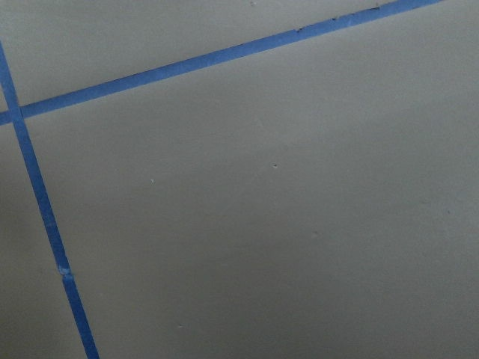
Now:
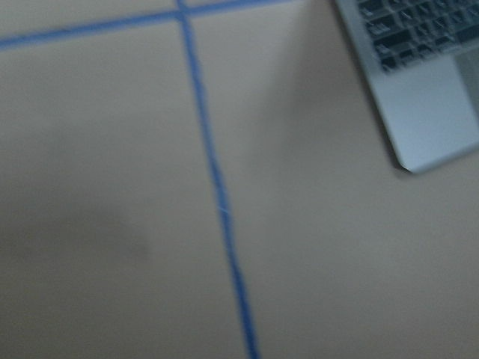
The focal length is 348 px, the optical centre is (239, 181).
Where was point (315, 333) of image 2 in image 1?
out of view
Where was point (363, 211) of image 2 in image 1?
out of view
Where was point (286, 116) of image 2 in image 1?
out of view
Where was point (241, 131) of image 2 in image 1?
out of view
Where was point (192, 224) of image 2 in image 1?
out of view
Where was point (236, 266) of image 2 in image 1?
out of view
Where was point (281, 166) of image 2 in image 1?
out of view
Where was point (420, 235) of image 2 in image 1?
out of view
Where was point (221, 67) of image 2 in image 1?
out of view
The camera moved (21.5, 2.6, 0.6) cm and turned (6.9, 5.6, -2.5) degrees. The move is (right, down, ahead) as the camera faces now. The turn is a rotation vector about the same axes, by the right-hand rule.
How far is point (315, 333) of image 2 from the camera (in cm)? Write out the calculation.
Match in image 1: out of view, so can't triangulate
Depth: about 30.1 cm
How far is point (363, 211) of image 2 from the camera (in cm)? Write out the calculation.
Match in image 1: out of view, so can't triangulate
Depth: about 31.3 cm
